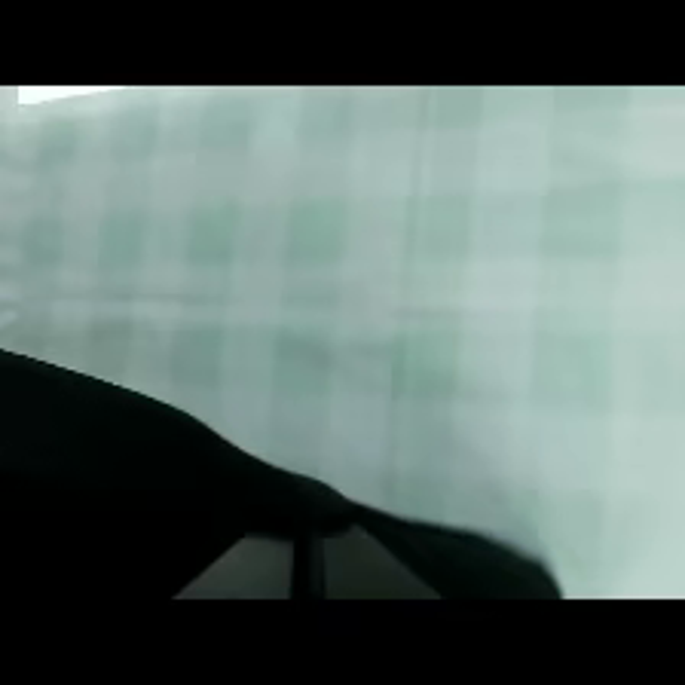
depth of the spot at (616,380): 35.9cm
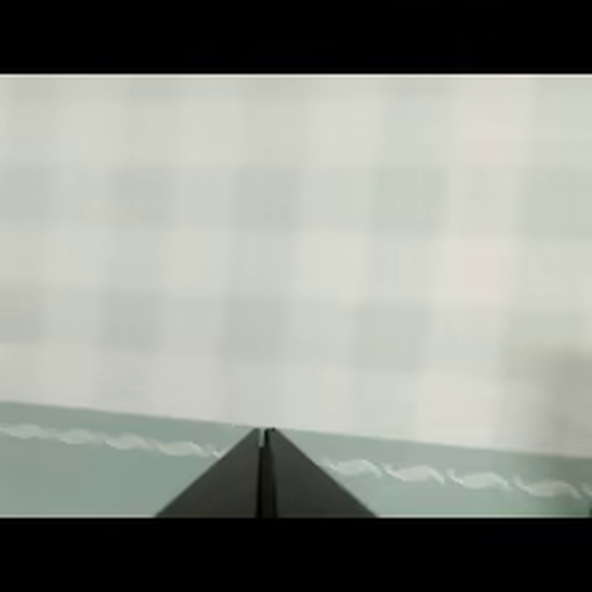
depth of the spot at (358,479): 36.5cm
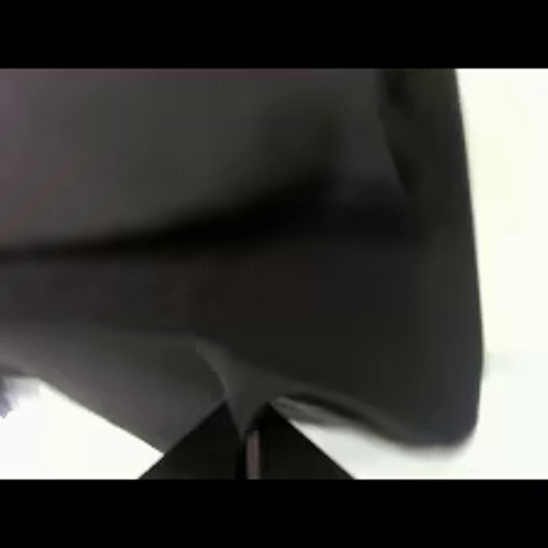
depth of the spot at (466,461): 22.6cm
